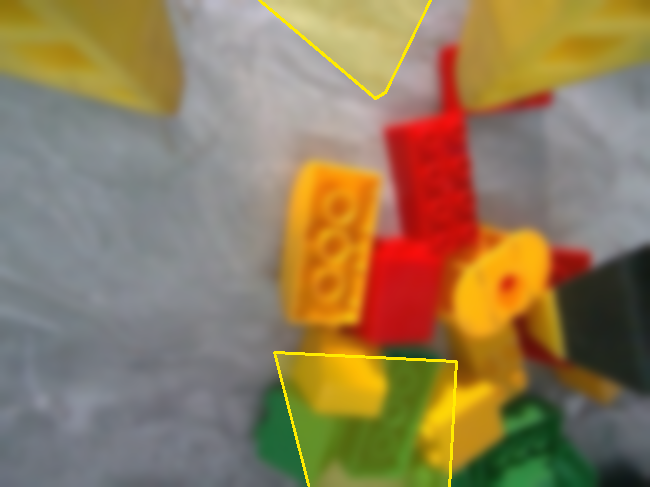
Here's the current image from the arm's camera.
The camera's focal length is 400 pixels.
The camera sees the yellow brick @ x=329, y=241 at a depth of 164 millimetres.
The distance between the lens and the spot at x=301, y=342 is 186 millimetres.
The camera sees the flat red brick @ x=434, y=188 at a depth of 180 millimetres.
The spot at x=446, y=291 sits 183 millimetres from the camera.
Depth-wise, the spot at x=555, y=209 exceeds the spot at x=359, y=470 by 55 millimetres.
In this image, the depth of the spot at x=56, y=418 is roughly 150 millimetres.
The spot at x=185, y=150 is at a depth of 154 millimetres.
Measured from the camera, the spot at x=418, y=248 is 170 millimetres away.
